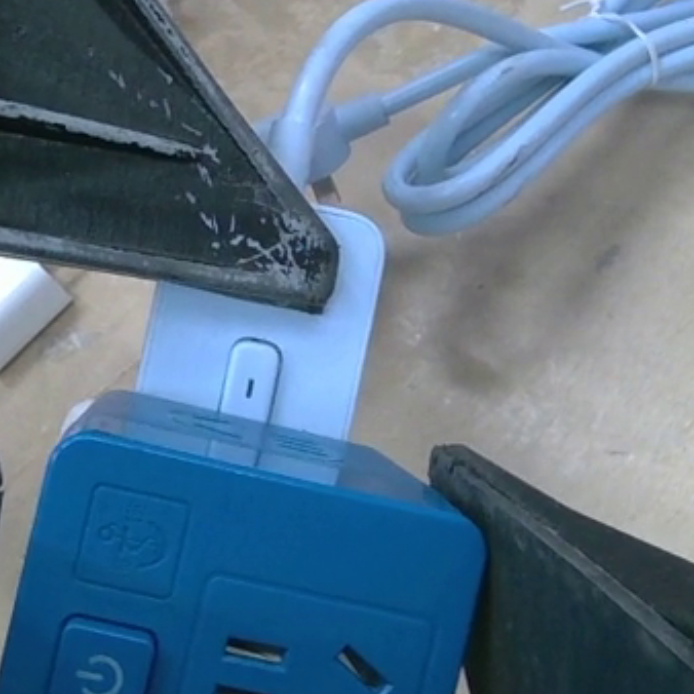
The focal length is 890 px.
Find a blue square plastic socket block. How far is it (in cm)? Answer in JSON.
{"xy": [237, 641], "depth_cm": 10.8}
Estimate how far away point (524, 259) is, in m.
0.29
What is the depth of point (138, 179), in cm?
16.1
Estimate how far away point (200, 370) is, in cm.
17.1
